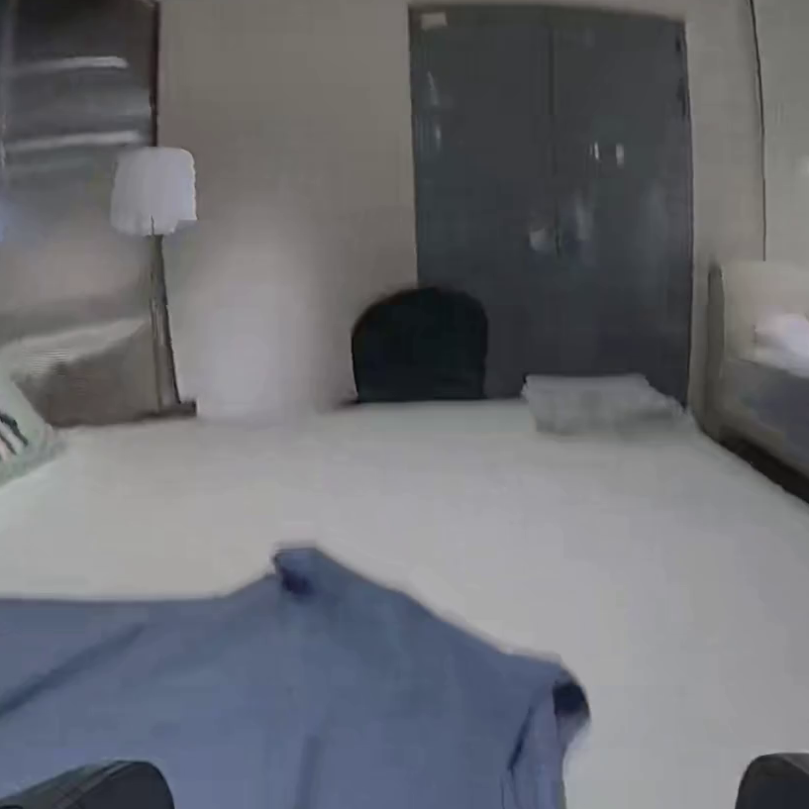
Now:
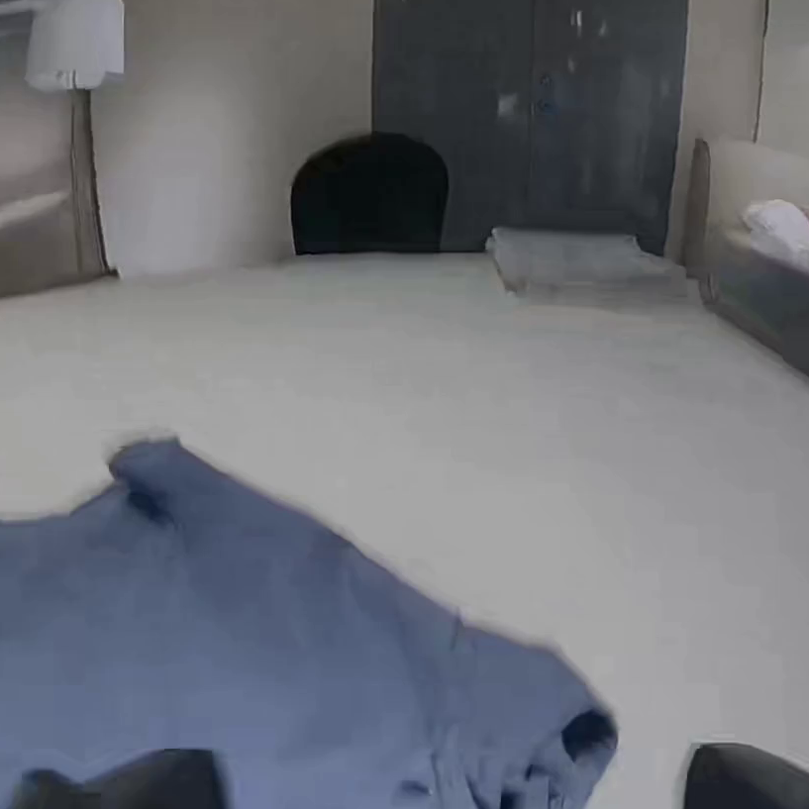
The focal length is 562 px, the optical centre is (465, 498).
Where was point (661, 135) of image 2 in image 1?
[678, 265]
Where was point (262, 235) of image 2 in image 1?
[326, 379]
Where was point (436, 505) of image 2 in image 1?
[487, 590]
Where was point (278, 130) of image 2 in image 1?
[334, 279]
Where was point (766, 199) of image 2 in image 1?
[776, 315]
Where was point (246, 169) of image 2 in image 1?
[305, 313]
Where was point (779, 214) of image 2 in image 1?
[789, 327]
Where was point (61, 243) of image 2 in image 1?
[141, 375]
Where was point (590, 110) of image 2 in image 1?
[611, 247]
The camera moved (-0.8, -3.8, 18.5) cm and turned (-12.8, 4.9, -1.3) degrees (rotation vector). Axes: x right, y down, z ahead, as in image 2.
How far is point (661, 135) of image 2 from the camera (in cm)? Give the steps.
Same point in image 1: (678, 265)
Lens distortion: too large to triangulate
Depth ≈ 222.4 cm
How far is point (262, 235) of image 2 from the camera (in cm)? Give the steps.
Same point in image 1: (326, 379)
Lens distortion: too large to triangulate
Depth ≈ 227.4 cm
